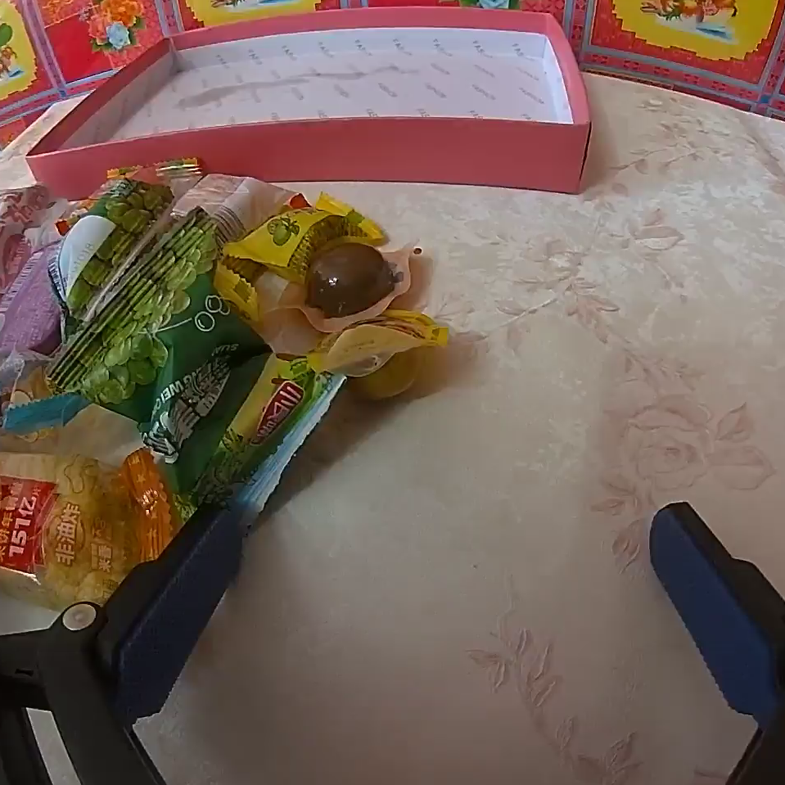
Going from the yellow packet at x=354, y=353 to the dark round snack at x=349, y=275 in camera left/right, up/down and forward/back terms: 0.008 m to the left, 0.023 m up and 0.031 m forward.
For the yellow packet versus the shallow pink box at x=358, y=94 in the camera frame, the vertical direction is down.
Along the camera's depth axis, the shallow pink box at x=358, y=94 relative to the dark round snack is farther.
